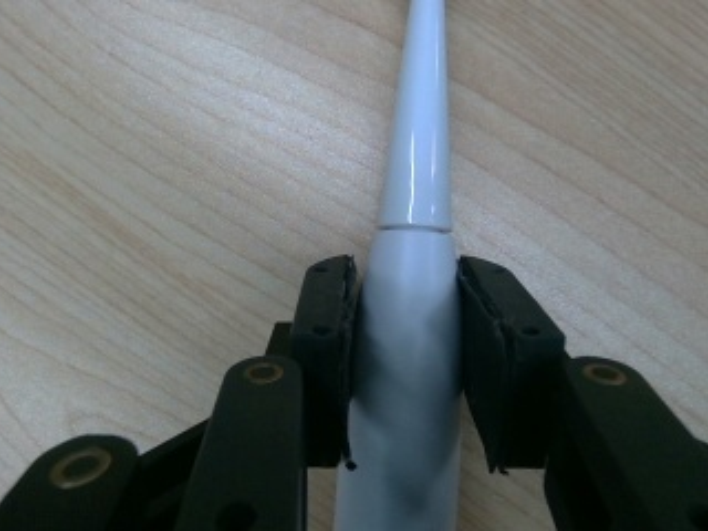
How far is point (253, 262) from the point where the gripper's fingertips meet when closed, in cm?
3.5

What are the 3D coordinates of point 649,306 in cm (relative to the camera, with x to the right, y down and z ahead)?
(6.8, 0.9, 10.9)

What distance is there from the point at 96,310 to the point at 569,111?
0.121 m

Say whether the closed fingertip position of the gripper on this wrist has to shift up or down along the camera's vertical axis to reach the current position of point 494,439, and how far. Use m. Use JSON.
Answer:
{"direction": "down", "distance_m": 0.021}

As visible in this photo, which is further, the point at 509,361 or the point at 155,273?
the point at 155,273

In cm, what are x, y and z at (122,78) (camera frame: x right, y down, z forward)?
(-5.6, -4.5, 11.7)

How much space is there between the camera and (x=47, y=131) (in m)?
0.117

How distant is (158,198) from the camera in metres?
0.115

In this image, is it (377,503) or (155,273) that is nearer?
(377,503)

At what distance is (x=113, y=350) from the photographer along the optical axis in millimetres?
115

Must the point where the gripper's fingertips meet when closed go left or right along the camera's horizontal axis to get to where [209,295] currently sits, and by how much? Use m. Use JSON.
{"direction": "left", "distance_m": 0.045}

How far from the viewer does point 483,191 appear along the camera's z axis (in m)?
0.111

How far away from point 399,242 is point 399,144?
1.8 cm

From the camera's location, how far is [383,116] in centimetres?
11.3

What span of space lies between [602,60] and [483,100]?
0.029 metres

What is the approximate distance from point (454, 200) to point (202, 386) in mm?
74

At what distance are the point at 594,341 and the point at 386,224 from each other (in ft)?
0.196

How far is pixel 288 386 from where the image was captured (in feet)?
0.219

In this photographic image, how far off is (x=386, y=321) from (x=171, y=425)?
0.208ft

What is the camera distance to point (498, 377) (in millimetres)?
73

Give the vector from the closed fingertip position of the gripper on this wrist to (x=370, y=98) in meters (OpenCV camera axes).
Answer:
(-0.007, -0.046, 0.001)

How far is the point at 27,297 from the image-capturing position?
0.117 meters

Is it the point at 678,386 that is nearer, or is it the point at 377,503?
the point at 377,503

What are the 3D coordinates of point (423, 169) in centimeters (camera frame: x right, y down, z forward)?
(1.3, -1.7, 8.6)

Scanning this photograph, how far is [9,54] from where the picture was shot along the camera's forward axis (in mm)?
118
